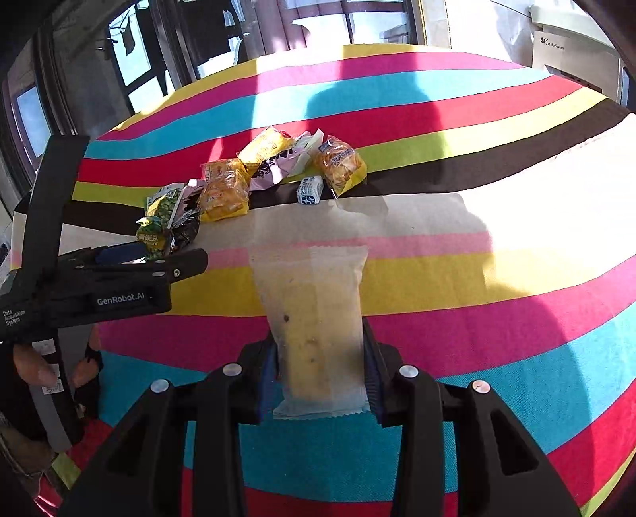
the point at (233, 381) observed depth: 7.1 centimetres
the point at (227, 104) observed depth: 30.3 centimetres
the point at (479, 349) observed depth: 11.1 centimetres
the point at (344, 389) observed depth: 9.1 centimetres
